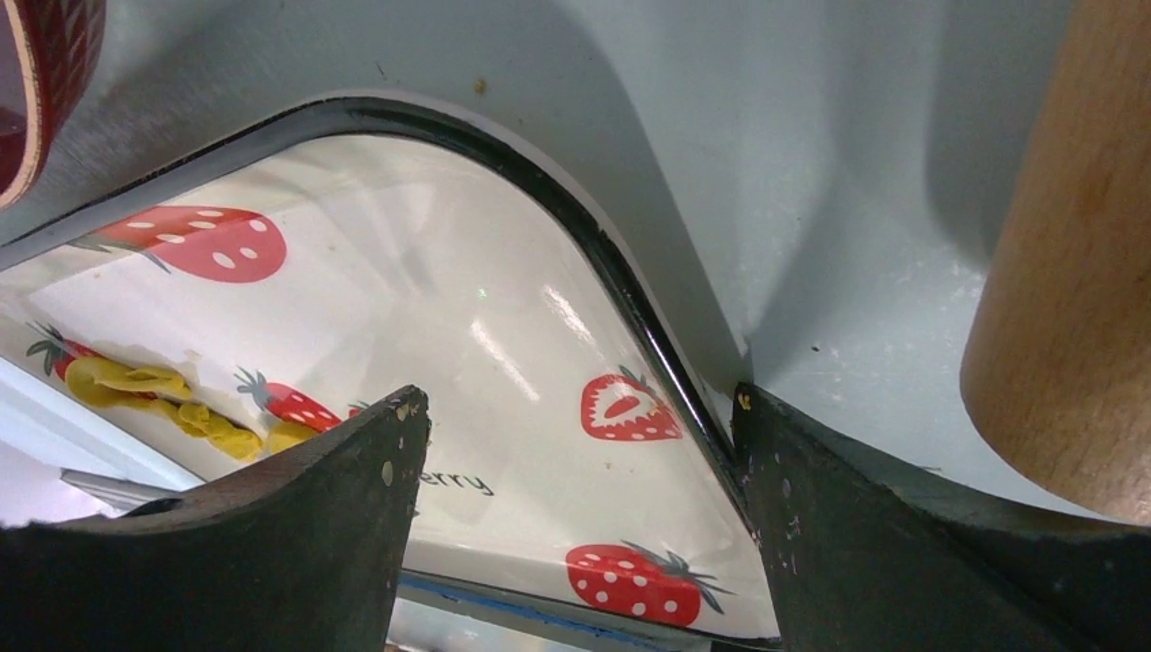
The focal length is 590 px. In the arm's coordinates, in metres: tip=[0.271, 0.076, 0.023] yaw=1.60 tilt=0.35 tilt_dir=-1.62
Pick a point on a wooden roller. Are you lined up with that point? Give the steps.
Wooden roller: at (1056, 359)
Where the gripper would land: (588, 372)
Gap right in the picture ≈ 0.069 m
Gap up in the picture ≈ 0.069 m
Picture right, in the arm's axes = (cos(yaw), sin(yaw)) = (cos(1.60), sin(1.60)) = (-0.029, 1.000)
Picture up, in the arm's axes = (-sin(yaw), cos(yaw)) = (-1.000, -0.029)
Move = gap right × picture right + gap up × picture up = 0.069 × (-0.029, 1.000) + 0.069 × (-1.000, -0.029) = (-0.071, 0.067) m
New position = tip + move = (0.271, 0.076) + (-0.071, 0.067) = (0.200, 0.143) m
Length of the move = √((-0.071)² + 0.067²) = 0.098 m
Lined up (within 0.02 m)? 0.098 ≥ 0.02, so no
